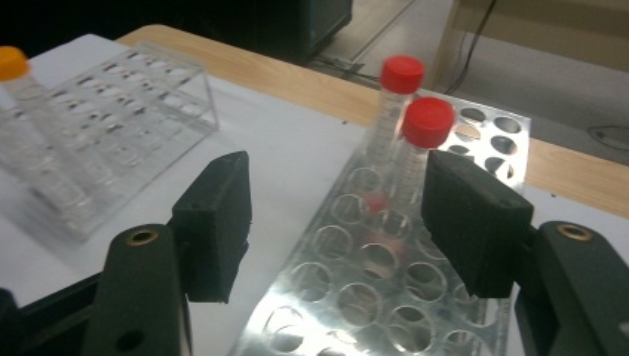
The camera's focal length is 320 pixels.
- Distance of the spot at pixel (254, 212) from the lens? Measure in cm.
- 26.4 cm
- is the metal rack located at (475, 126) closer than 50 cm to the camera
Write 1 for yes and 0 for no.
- 1
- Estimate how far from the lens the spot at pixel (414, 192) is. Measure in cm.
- 17.7 cm
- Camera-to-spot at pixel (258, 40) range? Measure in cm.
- 150.9 cm
